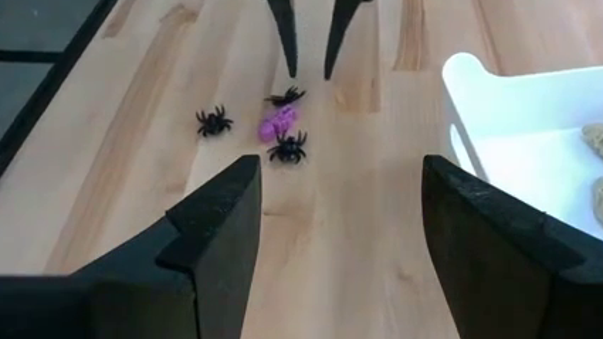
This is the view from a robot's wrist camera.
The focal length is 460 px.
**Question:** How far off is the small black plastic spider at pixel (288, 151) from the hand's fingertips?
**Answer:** 22.1 centimetres

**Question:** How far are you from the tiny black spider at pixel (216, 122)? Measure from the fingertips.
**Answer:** 25.5 centimetres

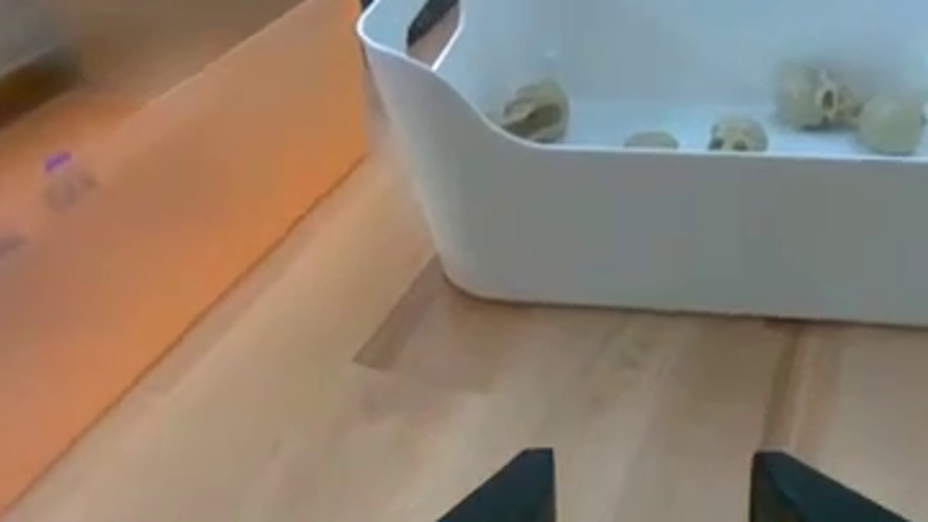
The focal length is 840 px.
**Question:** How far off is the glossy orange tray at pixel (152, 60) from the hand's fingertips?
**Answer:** 33.5 centimetres

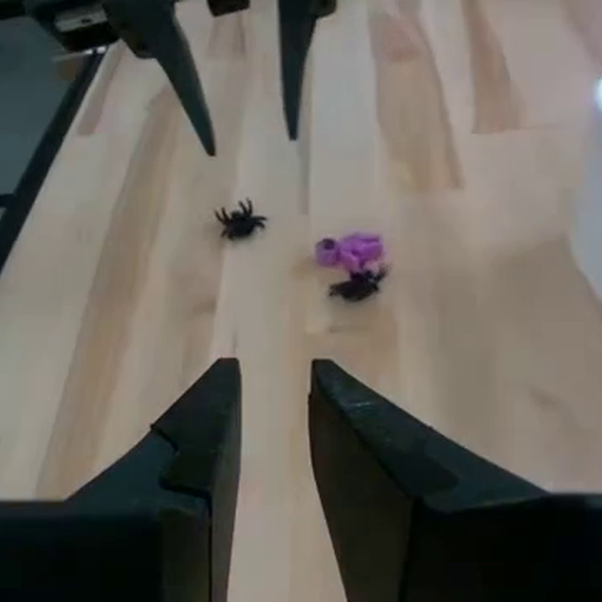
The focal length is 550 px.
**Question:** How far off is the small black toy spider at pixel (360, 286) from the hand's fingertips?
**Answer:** 17.0 centimetres

